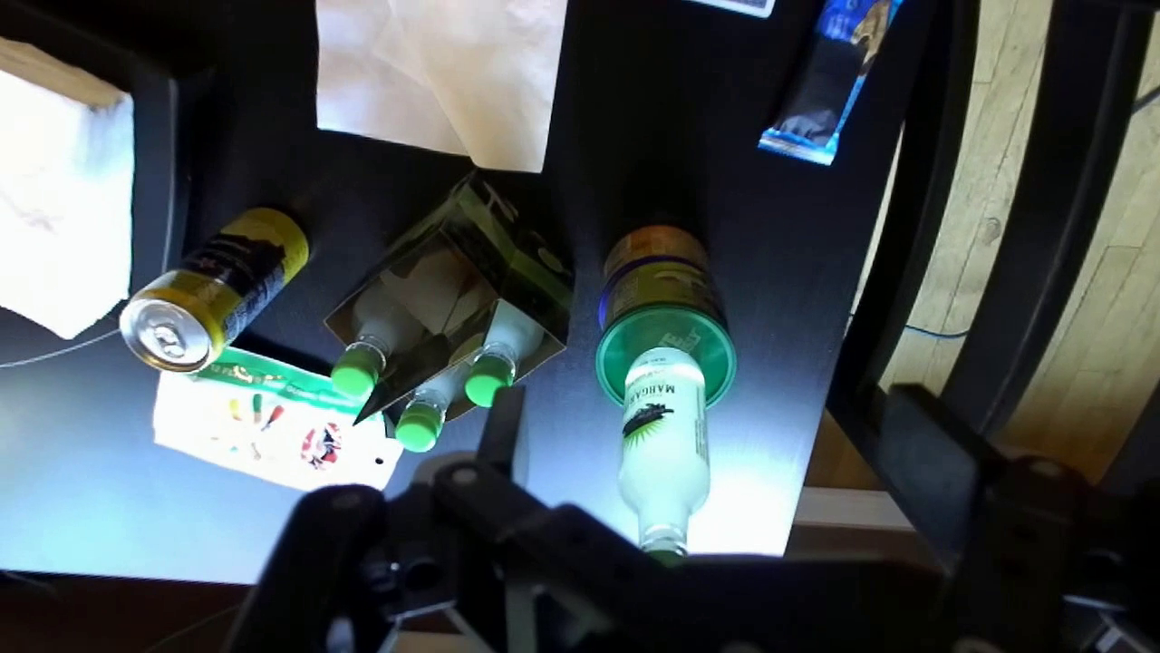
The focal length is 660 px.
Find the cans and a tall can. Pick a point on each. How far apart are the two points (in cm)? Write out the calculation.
Cans: pixel (658, 272), depth: about 42.9 cm
Tall can: pixel (217, 289), depth: about 41.6 cm
Difference in the image plane: about 27.8 cm
Depth difference = 42.9 - 41.6 = 1.3 cm
Straight-line distance = sqrt(difference in the image plane^2 + depth difference^2) = sqrt(27.8^2 + 1.3^2) = 27.8 cm
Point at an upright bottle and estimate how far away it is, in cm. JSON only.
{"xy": [663, 435], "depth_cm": 33.4}
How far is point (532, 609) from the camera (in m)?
0.096
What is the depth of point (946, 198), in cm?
50.2
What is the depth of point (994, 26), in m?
1.096
